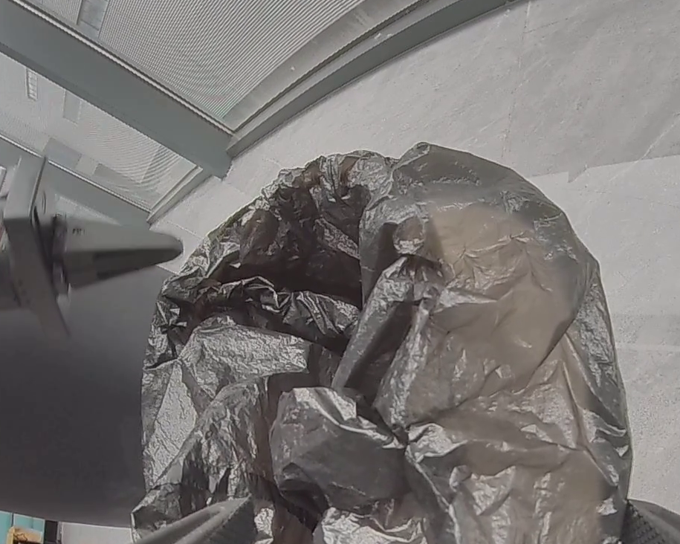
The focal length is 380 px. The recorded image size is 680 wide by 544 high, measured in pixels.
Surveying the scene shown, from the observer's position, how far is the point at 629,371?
0.240 m

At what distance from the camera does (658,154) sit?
28.4 cm

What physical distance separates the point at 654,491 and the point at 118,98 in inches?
63.20

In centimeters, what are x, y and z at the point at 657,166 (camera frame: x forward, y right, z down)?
(28.0, 29.3, -11.1)

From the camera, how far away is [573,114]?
38.4cm

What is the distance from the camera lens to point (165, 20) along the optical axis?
3.258 feet

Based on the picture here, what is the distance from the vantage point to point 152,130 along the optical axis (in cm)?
129.6

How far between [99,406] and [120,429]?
0.028 meters

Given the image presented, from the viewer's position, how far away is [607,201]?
310 millimetres

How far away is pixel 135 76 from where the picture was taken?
1.236m

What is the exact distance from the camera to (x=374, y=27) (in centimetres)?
84.0

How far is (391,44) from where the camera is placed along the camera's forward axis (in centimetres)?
79.4

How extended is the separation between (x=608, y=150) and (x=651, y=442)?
0.292 meters

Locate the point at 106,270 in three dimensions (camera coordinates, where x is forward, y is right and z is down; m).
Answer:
(0.216, -0.137, -0.004)

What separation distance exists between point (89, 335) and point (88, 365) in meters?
0.026

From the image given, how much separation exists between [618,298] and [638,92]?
252mm

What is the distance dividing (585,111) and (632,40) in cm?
13.5

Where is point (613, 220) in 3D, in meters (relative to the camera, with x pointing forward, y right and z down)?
(0.298, 0.250, -0.055)
